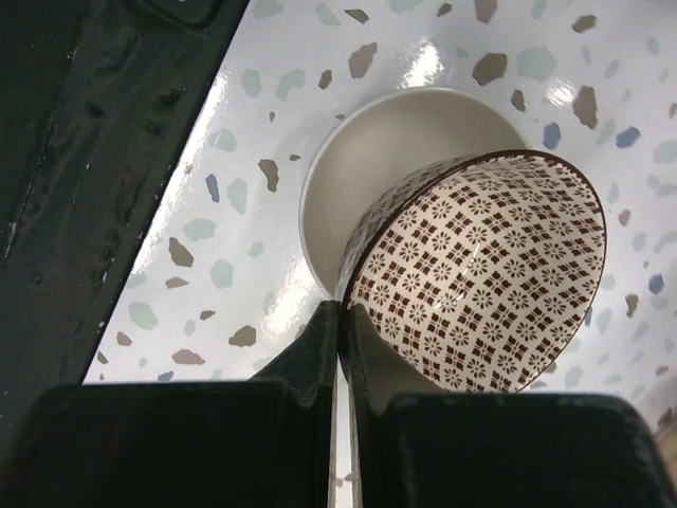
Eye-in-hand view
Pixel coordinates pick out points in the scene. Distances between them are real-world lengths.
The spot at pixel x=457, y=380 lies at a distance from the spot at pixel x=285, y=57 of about 18.5 centimetres.
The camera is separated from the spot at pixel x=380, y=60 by 22.7 centimetres.
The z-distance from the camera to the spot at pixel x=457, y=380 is 18.4 centimetres.
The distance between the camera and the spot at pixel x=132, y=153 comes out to 22.7 centimetres.
